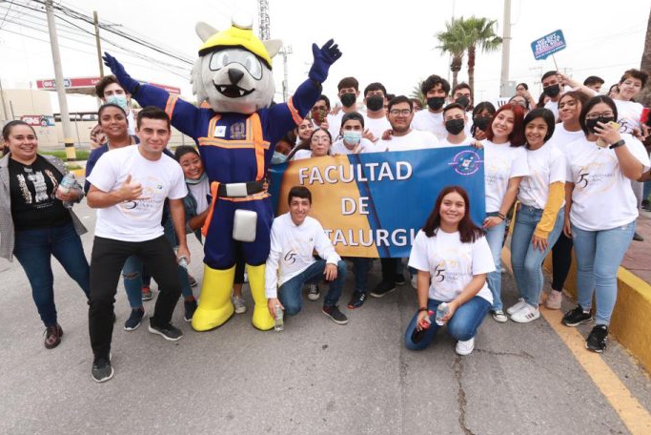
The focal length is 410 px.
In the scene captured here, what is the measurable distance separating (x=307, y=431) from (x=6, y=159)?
264 cm

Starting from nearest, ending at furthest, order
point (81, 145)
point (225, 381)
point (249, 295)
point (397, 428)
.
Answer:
point (397, 428) < point (225, 381) < point (249, 295) < point (81, 145)

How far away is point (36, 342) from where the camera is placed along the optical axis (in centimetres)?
308

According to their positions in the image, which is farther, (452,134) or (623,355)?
(452,134)

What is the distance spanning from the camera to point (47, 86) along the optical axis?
4366 cm

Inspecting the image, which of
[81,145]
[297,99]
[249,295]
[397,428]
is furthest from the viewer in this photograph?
[81,145]

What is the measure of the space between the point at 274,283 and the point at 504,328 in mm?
1796

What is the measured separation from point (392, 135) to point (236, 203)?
1.66 meters

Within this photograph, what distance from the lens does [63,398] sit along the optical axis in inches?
94.5

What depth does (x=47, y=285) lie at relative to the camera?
2.98 metres

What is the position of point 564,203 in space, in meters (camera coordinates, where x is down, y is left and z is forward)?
(-0.11, -1.82, 3.09)

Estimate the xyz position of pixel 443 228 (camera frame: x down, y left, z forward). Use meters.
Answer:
(0.08, -0.83, 2.86)

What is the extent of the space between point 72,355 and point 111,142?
159 cm

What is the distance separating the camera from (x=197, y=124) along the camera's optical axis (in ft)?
10.7

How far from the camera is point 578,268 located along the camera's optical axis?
3.03 m

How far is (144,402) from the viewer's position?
2.34 metres

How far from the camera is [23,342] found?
3.08 m

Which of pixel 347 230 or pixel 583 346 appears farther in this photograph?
pixel 347 230

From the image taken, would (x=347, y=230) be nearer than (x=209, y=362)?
No

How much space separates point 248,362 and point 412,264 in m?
1.31

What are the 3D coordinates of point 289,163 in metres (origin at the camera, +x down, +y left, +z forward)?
(-0.51, 0.34, 3.88)

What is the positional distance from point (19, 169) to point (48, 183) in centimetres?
18

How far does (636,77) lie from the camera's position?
4.68m
